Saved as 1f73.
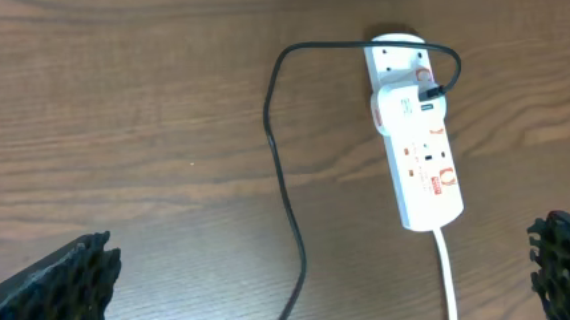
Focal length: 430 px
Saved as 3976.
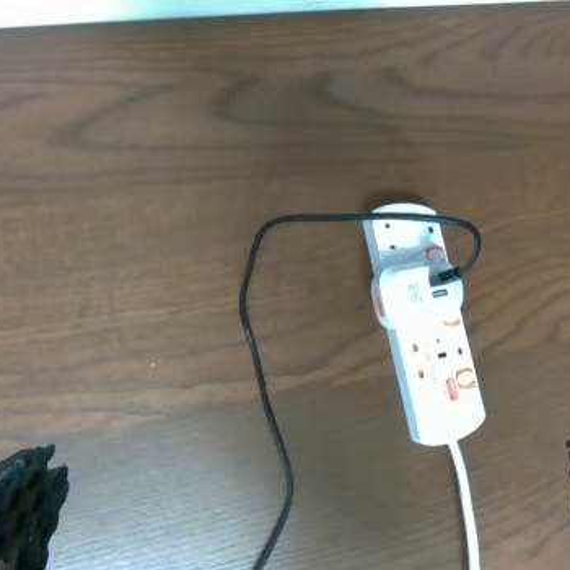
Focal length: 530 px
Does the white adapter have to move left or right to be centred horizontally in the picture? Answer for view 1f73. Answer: Left
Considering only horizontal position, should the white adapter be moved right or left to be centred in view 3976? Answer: Left
